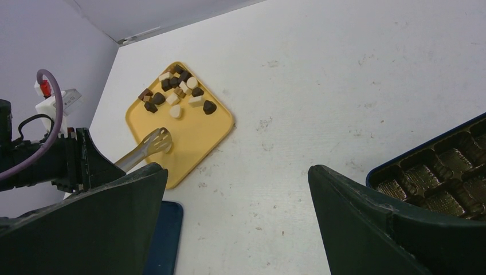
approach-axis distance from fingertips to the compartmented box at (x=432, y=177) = 8.7 cm
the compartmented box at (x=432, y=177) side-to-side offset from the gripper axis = right 25.9 cm
